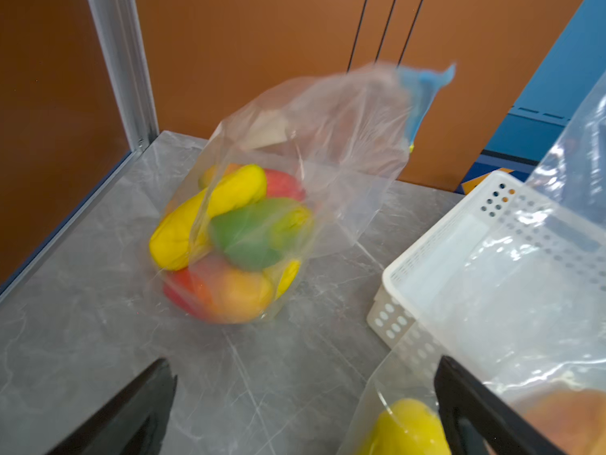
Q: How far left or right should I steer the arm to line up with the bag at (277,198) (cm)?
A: 2.5 centimetres left
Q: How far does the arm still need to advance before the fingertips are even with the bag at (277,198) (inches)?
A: 6.4 inches
